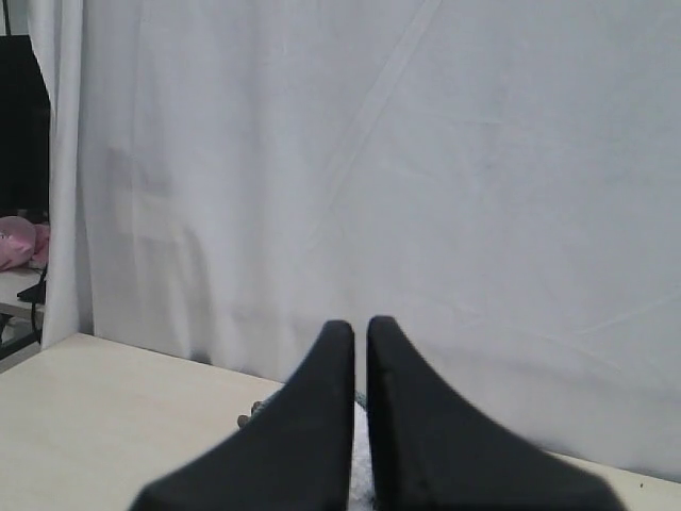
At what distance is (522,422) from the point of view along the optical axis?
2.437 ft

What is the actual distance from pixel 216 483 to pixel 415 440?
25 mm

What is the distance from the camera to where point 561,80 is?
0.628 m

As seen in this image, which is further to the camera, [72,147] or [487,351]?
[72,147]

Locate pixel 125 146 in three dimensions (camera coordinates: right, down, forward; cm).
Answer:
(-33.9, -13.8, 83.5)

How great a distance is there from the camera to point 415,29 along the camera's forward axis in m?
0.668

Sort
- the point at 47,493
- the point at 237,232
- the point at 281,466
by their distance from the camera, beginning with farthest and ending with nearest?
the point at 237,232 → the point at 47,493 → the point at 281,466

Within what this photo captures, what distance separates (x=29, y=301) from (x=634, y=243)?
3.787ft

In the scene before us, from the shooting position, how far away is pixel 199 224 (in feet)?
2.749

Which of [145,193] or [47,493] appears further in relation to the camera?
[145,193]

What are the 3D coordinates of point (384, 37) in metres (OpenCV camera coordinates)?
(0.059, -0.254, 0.682)

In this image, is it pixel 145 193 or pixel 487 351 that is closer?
pixel 487 351

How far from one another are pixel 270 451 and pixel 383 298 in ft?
2.346

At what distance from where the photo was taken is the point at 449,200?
2.316 ft

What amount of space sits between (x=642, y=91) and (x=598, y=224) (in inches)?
6.30

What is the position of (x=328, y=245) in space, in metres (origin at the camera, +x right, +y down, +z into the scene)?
(-0.017, 0.018, 0.782)

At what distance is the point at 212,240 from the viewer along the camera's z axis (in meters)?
0.840

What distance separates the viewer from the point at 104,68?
2.648 ft

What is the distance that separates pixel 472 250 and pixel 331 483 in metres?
0.678

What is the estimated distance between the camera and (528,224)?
67.9cm

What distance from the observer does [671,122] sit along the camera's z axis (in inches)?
23.61

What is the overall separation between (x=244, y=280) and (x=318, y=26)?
0.400m

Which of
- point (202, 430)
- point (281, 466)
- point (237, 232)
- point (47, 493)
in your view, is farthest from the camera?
point (237, 232)
